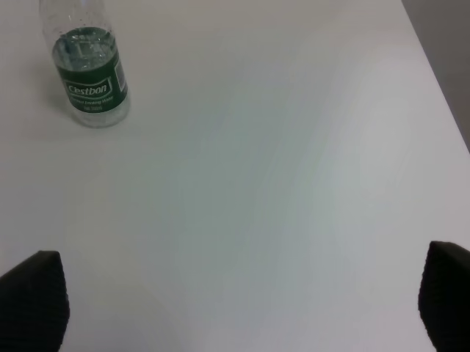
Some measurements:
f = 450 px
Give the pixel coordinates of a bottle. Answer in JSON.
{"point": [89, 73]}

